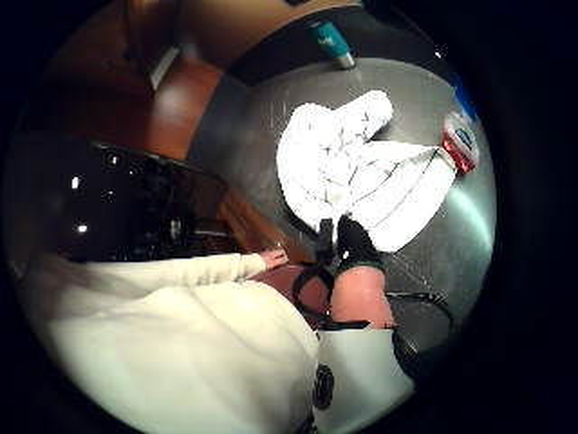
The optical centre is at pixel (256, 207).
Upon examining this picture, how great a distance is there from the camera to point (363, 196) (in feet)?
0.721

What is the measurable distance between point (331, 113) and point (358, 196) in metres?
0.201

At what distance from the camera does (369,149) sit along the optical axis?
206 mm

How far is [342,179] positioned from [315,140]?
0.123m

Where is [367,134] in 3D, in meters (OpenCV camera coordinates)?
(0.212, -0.139, 0.202)

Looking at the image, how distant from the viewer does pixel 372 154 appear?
0.660 feet

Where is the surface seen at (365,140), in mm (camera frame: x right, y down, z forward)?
(211, -131, 209)

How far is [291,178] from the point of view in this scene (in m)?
0.344

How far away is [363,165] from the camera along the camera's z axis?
0.219 m

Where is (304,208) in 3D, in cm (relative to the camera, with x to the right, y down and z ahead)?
(10.7, 0.3, 30.6)

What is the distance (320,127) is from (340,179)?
139mm

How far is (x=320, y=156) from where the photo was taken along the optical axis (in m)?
0.294

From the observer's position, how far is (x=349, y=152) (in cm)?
24.1

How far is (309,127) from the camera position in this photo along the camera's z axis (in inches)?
12.25

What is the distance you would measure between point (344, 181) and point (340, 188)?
16 millimetres

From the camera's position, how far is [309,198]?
30.6 cm
